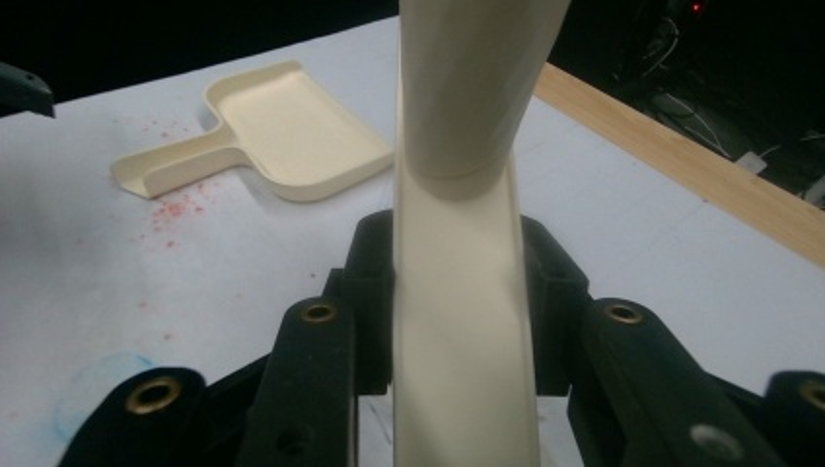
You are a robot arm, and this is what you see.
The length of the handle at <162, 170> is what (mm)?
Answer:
approximately 84 mm
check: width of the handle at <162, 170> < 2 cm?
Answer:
no
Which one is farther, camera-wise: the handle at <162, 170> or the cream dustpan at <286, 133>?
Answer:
the cream dustpan
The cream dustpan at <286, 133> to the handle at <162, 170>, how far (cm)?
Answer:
approximately 10.1 cm
